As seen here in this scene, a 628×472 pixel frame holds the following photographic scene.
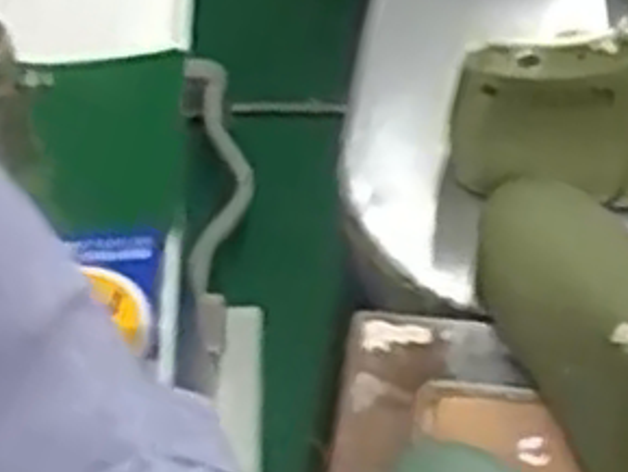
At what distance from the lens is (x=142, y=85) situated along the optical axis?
101.7 centimetres

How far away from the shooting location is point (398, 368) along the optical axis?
65.4cm

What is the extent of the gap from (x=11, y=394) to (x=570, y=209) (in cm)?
38.8

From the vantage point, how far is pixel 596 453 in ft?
1.939

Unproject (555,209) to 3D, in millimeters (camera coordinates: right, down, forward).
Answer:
(122, -13, 687)

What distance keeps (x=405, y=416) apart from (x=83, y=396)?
277 mm

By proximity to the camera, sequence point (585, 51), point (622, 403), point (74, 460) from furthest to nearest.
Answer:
point (585, 51)
point (622, 403)
point (74, 460)

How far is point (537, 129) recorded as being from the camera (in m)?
0.701

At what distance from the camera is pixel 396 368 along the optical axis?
655 mm

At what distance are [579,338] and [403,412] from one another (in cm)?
9.4

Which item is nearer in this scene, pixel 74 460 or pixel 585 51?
pixel 74 460

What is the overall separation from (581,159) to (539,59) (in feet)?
0.194

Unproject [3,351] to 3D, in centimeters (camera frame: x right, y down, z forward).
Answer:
(-7.8, 2.9, 35.1)

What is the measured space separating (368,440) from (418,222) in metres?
0.134

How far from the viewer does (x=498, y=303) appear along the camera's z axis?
0.655m

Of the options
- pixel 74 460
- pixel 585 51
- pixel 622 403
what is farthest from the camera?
pixel 585 51

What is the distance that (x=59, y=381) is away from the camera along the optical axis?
0.375m

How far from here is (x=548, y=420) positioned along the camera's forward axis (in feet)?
2.055

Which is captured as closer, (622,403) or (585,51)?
(622,403)

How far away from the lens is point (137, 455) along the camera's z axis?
0.400 m

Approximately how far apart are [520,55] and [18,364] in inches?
15.54

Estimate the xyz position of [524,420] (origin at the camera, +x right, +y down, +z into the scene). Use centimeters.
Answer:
(9.8, 8.6, 62.9)
